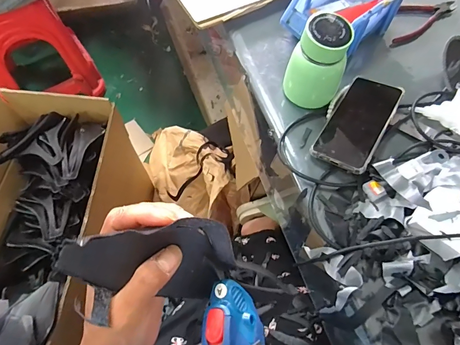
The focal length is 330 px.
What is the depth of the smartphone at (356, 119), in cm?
47.1
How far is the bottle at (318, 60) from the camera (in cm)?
47.1
